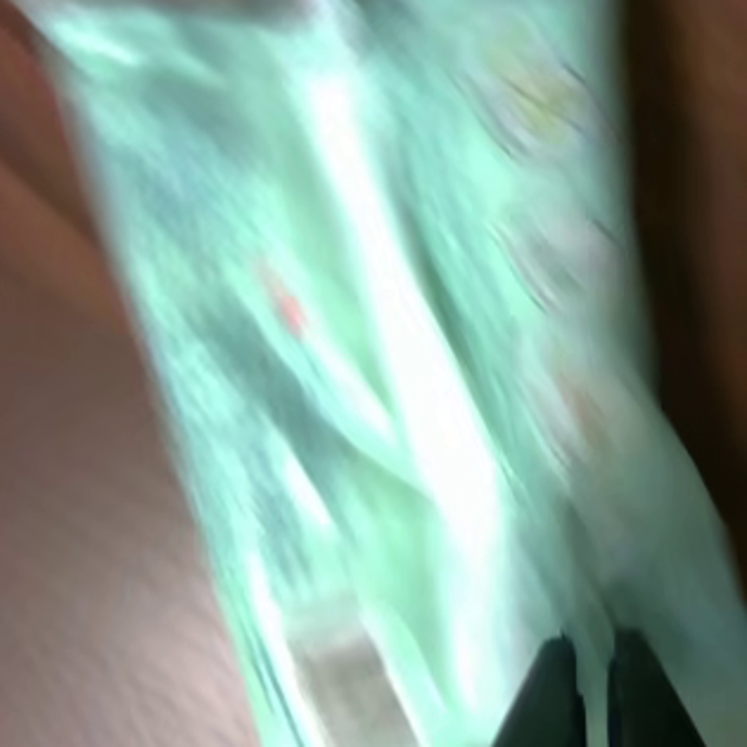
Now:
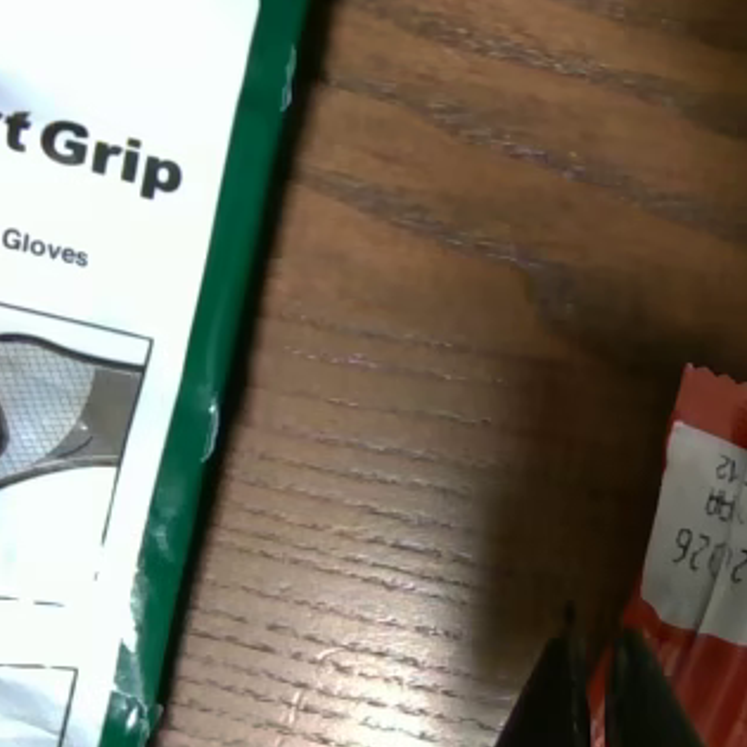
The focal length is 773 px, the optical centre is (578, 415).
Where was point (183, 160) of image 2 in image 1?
out of view
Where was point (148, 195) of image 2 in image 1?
out of view
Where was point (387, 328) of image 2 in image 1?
out of view
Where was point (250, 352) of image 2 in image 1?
out of view
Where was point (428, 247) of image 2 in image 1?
out of view
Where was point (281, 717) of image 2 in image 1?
out of view
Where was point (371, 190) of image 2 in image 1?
out of view
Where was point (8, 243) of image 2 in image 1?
out of view
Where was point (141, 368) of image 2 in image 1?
out of view
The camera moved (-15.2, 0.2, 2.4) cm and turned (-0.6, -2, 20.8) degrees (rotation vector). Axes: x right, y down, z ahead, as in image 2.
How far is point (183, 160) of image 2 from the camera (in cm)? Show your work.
In image 1: out of view, so can't triangulate
Depth ≈ 9.9 cm
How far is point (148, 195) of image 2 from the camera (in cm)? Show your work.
In image 1: out of view, so can't triangulate
Depth ≈ 9.9 cm
